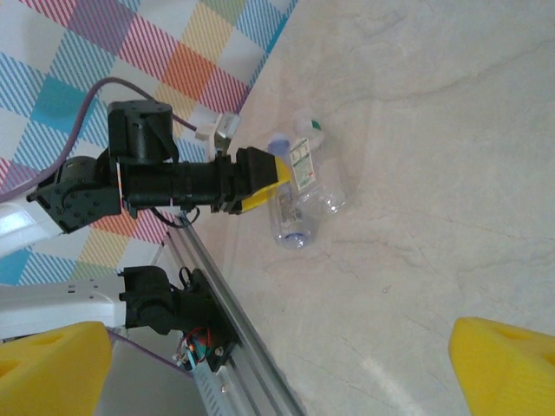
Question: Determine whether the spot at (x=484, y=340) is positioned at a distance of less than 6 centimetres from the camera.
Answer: No

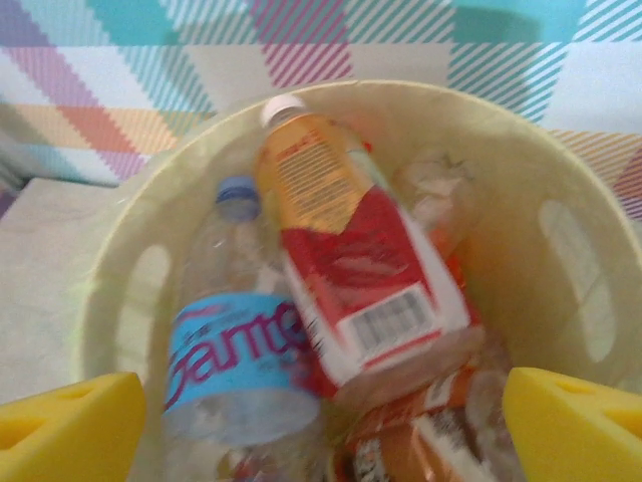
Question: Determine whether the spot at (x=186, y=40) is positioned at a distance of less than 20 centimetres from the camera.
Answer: No

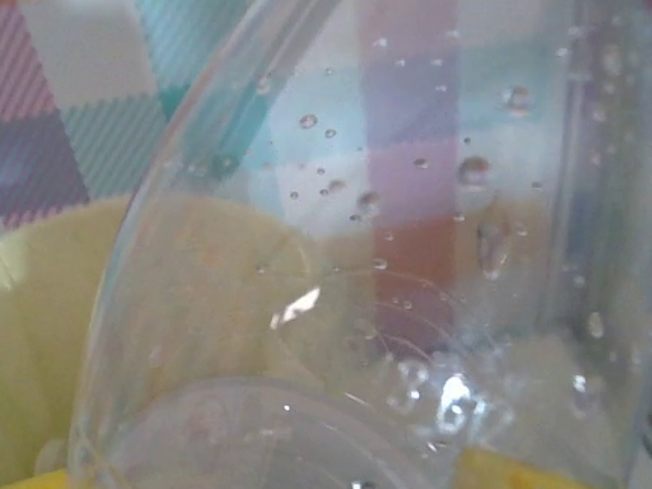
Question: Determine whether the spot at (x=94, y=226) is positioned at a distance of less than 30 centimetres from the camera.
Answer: No

